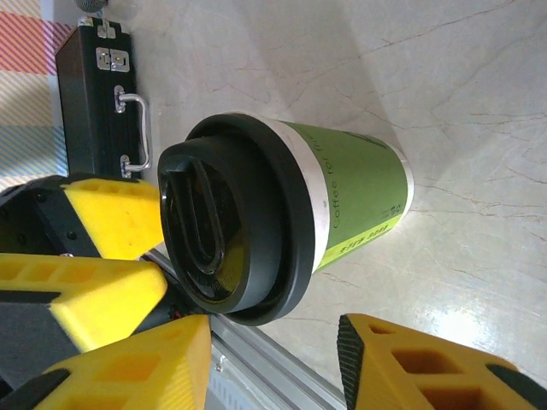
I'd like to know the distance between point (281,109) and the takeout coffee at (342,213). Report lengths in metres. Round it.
Estimated: 0.16 meters.
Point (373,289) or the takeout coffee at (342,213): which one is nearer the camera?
The takeout coffee at (342,213), it seems.
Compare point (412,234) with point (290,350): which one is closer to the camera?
Point (412,234) is the nearer one.
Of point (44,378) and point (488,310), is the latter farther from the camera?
Yes
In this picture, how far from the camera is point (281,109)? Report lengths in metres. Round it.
Roughly 0.27 meters.
